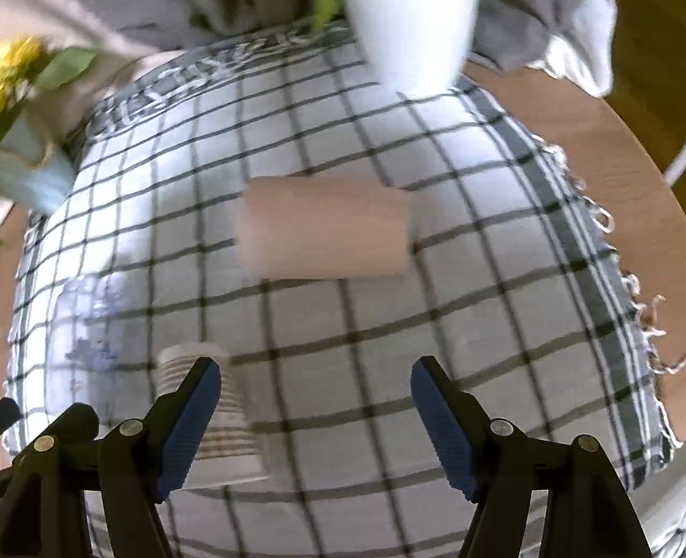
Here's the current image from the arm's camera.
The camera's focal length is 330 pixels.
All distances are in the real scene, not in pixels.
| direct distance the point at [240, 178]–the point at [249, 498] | 0.282 m |
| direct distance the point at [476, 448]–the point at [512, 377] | 0.157 m |
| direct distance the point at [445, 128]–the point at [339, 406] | 0.265 m |
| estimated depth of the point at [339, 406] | 0.210 m |
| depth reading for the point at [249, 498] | 0.190 m |
